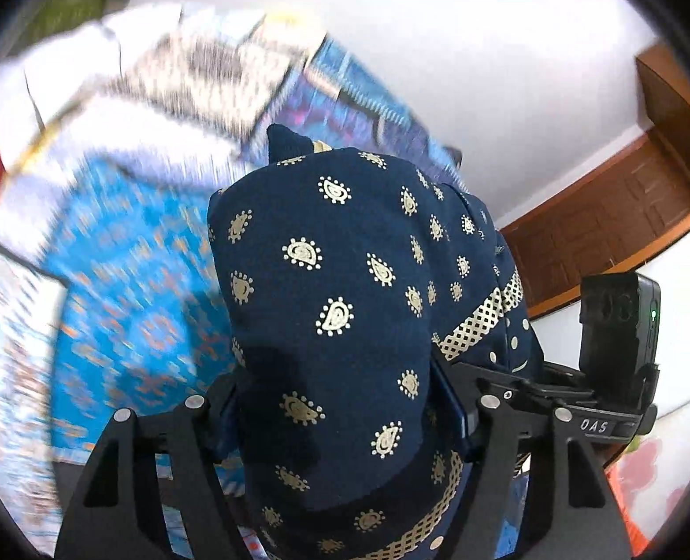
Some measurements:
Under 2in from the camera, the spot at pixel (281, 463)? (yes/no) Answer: no
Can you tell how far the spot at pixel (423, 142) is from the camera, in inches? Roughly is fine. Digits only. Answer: 20
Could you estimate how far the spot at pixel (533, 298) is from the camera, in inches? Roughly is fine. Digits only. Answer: 63
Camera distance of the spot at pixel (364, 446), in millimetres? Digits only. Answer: 76
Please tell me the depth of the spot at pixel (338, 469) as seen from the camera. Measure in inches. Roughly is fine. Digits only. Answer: 3
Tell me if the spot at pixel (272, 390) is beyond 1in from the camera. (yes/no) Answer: yes
